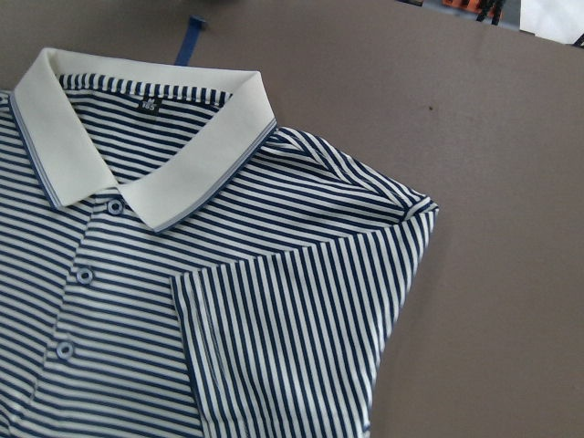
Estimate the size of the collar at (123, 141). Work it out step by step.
Real size ≈ 16.3 cm
Edge pixels: (20, 130), (249, 156)
Apparent size = √((249 − 20)² + (156 − 130)²) = 230 px
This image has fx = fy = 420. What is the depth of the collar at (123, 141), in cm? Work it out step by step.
Depth = focal length × real size / apparent size = 420 × 16.3 / 230 = 29.8 cm
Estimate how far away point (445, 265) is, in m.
0.289
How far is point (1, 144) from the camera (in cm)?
30.0
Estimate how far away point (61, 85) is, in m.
0.308
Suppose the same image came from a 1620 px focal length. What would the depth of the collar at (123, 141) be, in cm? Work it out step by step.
Depth = focal length × real size / apparent size = 1620 × 16.3 / 230 = 114.8 cm
